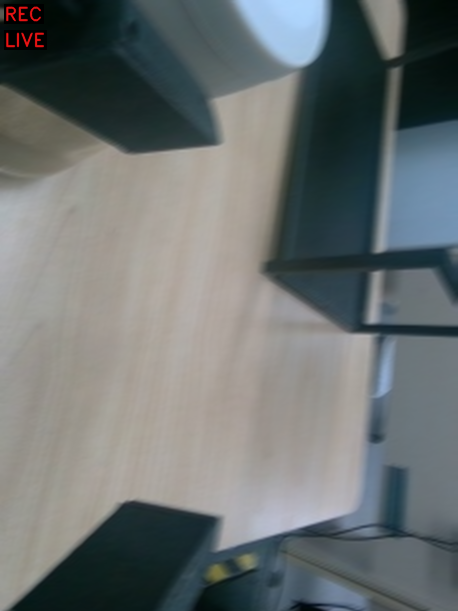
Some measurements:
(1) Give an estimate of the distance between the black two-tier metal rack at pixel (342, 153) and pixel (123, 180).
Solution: 13.1 inches
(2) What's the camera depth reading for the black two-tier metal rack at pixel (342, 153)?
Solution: 19.3 inches
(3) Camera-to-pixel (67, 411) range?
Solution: 8.7 inches
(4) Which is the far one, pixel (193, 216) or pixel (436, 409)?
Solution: Pixel (436, 409)
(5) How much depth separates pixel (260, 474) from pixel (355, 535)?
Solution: 43.6 inches
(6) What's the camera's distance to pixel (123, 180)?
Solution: 9.7 inches
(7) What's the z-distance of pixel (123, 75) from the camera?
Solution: 2.5 inches
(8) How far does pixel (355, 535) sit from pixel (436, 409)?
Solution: 20.9 inches
